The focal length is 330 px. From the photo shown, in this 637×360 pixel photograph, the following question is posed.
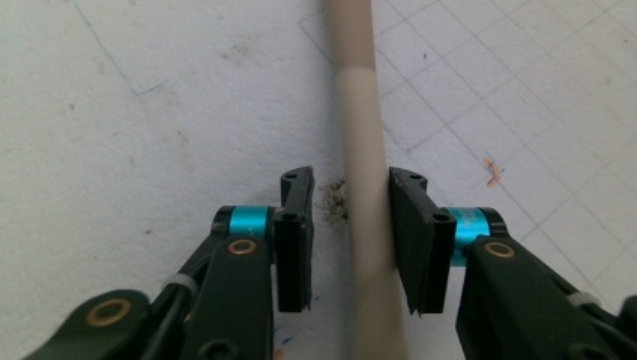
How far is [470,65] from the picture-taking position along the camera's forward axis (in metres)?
0.133

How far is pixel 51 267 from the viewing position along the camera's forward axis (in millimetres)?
103

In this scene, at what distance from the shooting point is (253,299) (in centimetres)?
5.5

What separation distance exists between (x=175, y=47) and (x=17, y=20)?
0.214 feet

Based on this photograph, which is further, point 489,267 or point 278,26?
point 278,26

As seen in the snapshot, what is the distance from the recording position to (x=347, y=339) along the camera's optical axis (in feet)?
0.327

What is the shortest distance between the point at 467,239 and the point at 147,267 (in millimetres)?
95

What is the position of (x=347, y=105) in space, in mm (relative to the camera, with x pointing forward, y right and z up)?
(106, 9, 24)

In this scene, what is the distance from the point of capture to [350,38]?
11.8 cm

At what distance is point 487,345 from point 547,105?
106mm

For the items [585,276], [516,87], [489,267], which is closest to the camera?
[489,267]

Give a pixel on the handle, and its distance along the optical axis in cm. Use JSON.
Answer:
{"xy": [361, 150], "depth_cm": 9.7}

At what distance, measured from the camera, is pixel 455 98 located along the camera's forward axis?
0.127 m

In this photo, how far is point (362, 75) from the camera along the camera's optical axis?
0.361ft

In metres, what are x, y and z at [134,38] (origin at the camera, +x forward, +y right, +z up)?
(0.131, -0.075, 0.057)

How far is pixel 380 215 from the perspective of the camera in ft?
0.296

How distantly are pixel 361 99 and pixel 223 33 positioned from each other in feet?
0.229

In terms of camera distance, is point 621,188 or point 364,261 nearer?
point 364,261
